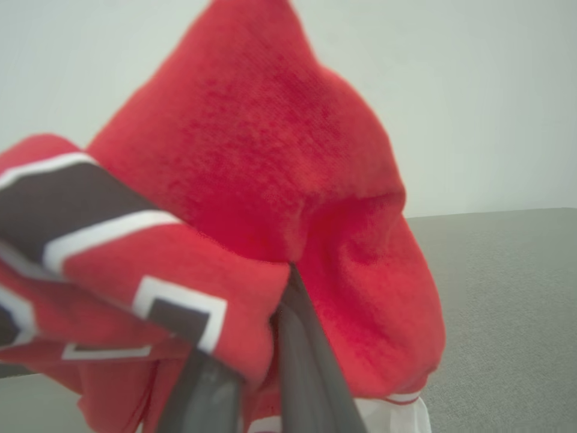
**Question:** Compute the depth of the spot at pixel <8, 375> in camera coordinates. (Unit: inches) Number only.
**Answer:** 22.2

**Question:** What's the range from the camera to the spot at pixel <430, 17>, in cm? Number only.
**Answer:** 60.2

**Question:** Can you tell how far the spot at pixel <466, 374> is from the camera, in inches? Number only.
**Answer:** 10.8

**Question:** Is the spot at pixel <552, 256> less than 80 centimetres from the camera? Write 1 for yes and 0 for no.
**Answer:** 1

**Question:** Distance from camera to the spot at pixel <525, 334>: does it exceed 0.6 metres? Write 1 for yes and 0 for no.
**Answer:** 0

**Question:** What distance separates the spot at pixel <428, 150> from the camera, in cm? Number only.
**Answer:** 70.6

